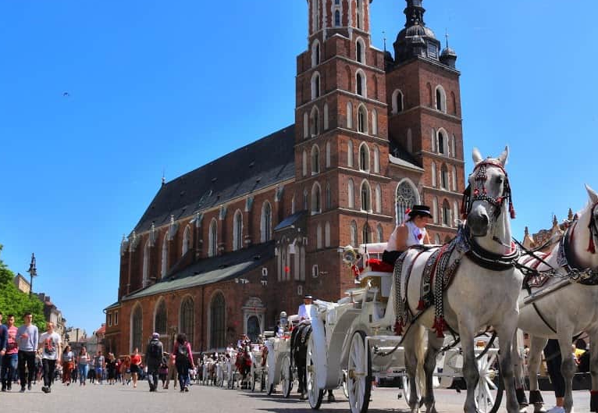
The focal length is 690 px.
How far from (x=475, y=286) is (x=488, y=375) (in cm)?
321

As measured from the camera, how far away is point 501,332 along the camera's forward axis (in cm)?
605

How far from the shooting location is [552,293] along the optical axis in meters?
6.70

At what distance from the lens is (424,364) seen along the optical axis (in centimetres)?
726

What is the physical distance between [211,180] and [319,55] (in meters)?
19.4

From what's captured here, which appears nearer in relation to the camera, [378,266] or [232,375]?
[378,266]

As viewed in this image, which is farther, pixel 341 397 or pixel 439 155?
pixel 439 155

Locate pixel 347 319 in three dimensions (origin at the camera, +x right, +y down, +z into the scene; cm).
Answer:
(64, 148, 899)

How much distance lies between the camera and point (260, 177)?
51990mm

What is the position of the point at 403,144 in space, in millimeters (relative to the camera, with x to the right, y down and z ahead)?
(7239, -4335, 47840)

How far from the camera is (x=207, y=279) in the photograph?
4729 cm

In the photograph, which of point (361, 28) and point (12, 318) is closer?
point (12, 318)

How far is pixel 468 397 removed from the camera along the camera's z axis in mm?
6051

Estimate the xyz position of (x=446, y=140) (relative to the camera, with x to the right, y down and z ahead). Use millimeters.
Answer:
(10154, -4577, 47504)

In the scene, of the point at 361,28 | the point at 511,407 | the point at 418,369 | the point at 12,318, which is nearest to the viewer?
the point at 511,407

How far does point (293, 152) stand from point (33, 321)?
20.9 m

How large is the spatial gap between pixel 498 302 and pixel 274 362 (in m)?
9.77

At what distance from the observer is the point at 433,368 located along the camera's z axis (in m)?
7.08

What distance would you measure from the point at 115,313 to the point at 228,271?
21.7 m

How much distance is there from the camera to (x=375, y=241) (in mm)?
41267

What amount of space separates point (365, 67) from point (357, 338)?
38553mm

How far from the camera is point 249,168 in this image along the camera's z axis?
55.3 m

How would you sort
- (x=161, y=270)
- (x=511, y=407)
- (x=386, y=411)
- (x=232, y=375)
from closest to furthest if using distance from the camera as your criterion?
(x=511, y=407), (x=386, y=411), (x=232, y=375), (x=161, y=270)
